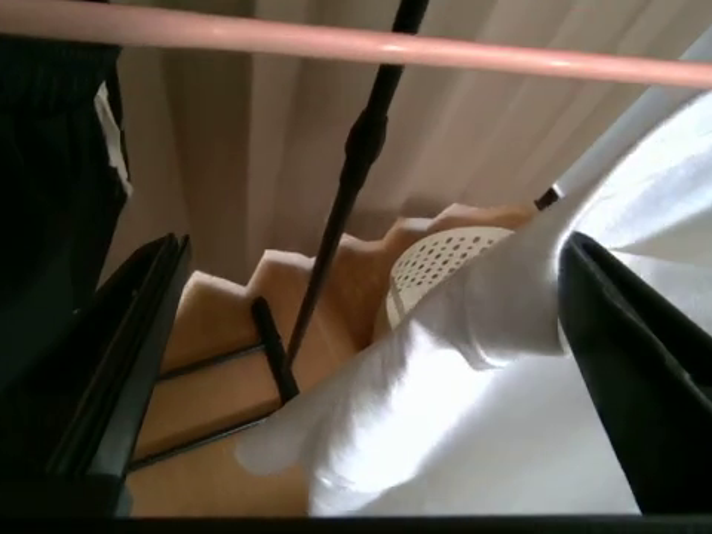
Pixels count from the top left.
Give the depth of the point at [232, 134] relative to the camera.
77.9 centimetres.
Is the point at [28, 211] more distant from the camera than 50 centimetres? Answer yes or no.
No.
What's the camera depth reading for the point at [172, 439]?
100.4 centimetres.
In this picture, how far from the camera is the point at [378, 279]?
130.8 centimetres.
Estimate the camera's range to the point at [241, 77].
69.2 centimetres.
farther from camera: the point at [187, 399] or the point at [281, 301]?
The point at [281, 301].
